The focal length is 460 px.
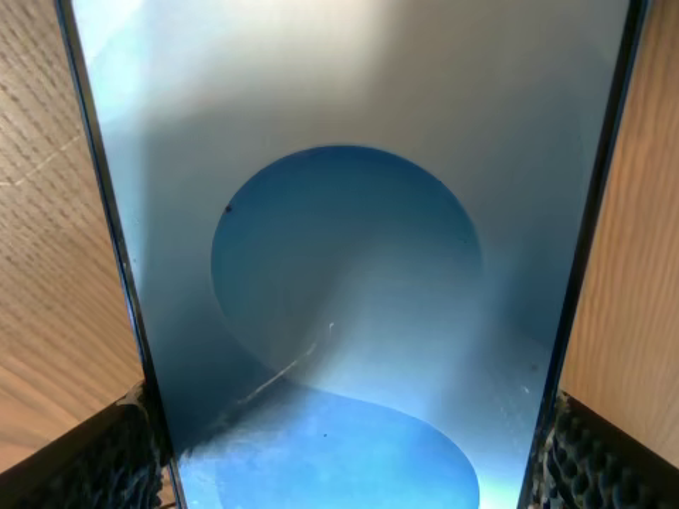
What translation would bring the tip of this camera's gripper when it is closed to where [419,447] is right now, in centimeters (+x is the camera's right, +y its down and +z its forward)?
(1.4, 0.5, -0.4)

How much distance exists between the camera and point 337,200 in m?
0.074

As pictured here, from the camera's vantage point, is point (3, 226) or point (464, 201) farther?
point (3, 226)

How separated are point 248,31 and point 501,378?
2.84 inches

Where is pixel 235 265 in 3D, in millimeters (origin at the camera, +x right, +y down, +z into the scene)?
(-18, 2, 79)

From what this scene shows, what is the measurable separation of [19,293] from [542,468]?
0.191m

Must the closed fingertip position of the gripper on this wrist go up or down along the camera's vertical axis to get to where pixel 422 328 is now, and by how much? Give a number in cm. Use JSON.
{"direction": "up", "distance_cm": 2.1}

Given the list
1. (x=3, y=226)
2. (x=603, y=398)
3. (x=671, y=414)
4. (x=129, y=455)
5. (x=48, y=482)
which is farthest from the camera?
(x=671, y=414)

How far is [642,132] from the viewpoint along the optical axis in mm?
192

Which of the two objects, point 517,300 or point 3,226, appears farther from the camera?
point 3,226

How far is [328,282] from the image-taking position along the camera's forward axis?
0.079 m

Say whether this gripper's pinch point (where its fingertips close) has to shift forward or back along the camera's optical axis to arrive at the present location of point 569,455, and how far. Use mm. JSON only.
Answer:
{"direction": "back", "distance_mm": 18}

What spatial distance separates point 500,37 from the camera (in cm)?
6.4

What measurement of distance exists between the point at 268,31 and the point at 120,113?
0.026 meters

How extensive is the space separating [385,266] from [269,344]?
26 mm

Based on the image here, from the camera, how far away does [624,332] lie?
0.997 feet

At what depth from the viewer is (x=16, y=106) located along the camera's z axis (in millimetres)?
138

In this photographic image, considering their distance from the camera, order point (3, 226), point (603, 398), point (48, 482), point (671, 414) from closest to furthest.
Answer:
point (48, 482)
point (3, 226)
point (603, 398)
point (671, 414)

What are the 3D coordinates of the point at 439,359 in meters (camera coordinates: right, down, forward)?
(0.018, 0.019, 0.084)

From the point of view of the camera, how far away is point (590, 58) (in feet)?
0.210

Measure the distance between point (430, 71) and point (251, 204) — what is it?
34 millimetres

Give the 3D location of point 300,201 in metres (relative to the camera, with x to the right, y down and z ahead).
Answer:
(-0.006, -0.009, 0.074)

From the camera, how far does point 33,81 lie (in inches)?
5.27

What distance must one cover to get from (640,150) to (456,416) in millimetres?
174

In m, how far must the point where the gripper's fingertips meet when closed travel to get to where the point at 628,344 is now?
0.302

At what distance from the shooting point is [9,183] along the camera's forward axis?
15.2 centimetres

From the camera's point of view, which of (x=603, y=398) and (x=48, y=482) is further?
(x=603, y=398)
